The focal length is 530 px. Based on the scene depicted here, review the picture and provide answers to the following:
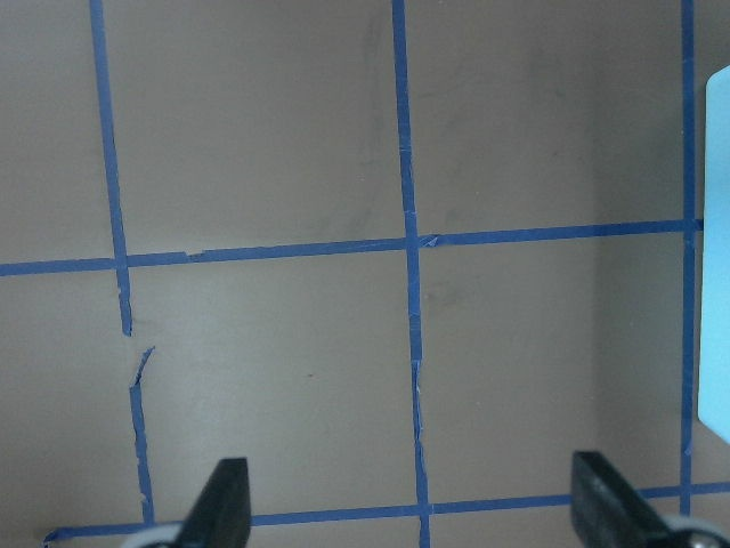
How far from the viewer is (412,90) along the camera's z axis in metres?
0.432

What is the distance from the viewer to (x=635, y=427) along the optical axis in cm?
46.8

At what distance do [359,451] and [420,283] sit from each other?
0.159 m

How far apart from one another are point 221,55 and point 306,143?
3.80 inches

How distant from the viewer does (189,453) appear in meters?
0.465

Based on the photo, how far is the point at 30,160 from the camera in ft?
1.421

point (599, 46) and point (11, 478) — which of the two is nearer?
point (599, 46)

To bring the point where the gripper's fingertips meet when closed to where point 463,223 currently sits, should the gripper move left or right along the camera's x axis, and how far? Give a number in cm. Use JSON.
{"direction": "right", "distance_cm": 6.7}

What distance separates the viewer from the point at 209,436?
463 mm

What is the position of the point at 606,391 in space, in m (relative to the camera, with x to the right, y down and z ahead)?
(0.206, 0.106, 0.464)

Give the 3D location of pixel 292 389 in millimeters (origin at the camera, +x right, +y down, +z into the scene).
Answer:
(-69, 104, 460)

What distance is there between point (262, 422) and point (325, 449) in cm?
6.0

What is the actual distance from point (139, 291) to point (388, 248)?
0.703 feet

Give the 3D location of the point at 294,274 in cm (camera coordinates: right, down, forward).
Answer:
(-6.5, 0.3, 44.8)

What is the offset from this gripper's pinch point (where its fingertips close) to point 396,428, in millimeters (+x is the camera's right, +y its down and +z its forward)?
(11, 79, 305)

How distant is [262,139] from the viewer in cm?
43.4

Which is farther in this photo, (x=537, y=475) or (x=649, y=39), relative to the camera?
(x=537, y=475)

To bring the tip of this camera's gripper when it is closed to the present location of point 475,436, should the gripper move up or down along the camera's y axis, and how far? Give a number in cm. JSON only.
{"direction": "down", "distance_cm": 8.7}

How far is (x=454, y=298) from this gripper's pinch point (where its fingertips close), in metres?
0.301

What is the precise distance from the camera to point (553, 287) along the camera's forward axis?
45.2 cm

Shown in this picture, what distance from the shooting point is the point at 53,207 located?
1.437ft

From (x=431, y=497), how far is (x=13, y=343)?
389 millimetres

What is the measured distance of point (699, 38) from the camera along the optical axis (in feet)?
1.409

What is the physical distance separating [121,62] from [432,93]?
0.832 feet

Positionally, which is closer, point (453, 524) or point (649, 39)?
point (649, 39)
